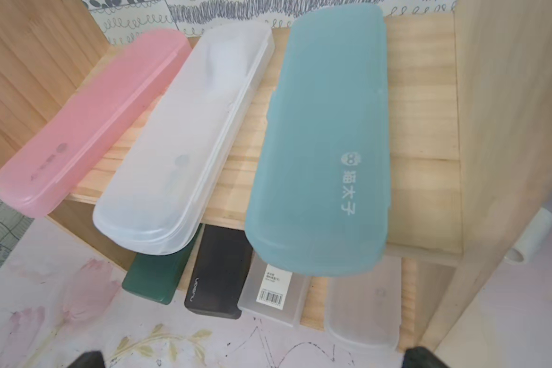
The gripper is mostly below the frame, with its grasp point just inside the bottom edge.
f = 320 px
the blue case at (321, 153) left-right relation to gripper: right
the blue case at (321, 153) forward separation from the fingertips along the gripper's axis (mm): 110
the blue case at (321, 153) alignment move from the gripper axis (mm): right by 40, up by 21
